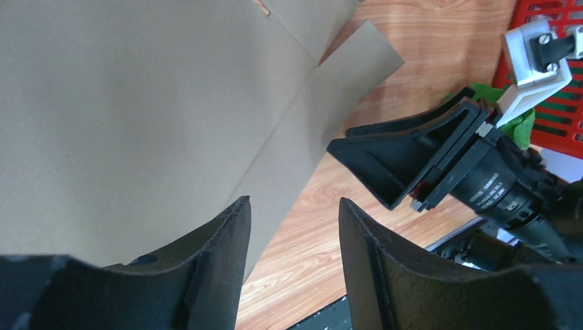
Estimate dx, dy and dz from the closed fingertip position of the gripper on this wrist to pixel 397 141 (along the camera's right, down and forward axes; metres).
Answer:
(0.081, -0.038, 0.084)

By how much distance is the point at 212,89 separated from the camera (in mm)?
229

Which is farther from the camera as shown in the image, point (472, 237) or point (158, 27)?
point (472, 237)

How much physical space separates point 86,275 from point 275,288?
1.044 ft

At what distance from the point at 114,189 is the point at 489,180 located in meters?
0.277

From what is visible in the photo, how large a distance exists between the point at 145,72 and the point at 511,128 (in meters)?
0.372

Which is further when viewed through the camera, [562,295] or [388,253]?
[388,253]

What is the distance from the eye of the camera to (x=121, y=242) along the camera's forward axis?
0.227 m

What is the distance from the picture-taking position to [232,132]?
0.816 ft

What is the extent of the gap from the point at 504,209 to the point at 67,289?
265 mm

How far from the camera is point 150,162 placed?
22.1 centimetres

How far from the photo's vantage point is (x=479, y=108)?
0.636 feet

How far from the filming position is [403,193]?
0.234 meters

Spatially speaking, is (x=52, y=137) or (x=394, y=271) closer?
(x=394, y=271)

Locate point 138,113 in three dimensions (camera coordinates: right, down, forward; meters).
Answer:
(-0.111, -0.038, 0.207)

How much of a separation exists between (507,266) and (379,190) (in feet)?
1.290

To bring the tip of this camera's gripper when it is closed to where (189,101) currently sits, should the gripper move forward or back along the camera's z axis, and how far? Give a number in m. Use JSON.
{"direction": "forward", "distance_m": 0.073}

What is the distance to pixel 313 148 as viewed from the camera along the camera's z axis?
30.0 centimetres

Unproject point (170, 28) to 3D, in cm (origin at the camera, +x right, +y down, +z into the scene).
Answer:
(-8.6, -9.5, 20.1)

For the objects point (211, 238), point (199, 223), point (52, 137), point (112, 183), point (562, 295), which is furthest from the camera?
point (199, 223)

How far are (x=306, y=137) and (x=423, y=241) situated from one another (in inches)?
12.16

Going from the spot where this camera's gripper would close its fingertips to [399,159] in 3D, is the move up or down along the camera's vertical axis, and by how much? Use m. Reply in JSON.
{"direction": "up", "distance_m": 0.024}

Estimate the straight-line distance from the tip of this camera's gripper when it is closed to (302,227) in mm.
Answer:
182

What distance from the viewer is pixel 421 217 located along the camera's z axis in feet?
1.480

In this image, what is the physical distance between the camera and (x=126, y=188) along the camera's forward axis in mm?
217

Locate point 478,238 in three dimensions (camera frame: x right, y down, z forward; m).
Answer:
(0.330, 0.128, 0.534)

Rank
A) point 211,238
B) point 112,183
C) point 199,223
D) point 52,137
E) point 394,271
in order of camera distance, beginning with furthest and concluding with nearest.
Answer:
point 199,223, point 112,183, point 52,137, point 211,238, point 394,271
